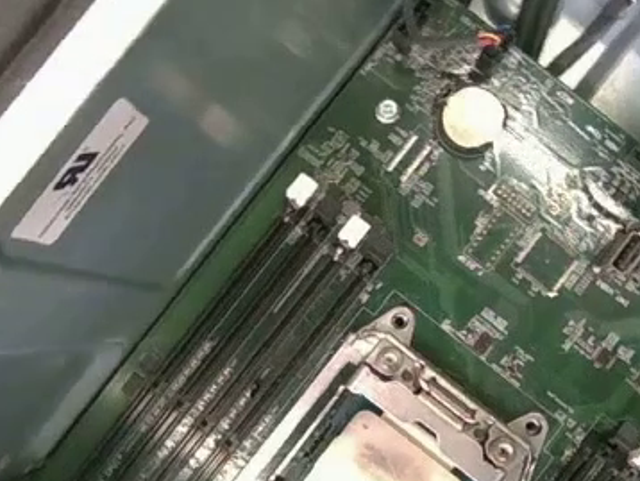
Going straight from the point at x=127, y=403 to the cpu cover located at x=494, y=467 covers 12.0cm.
The point at x=231, y=156 lies at a distance from the point at x=458, y=238 of about 8.2cm.
The Euclidean distance from the point at x=478, y=292 to the point at x=576, y=102 measures 7.1cm.
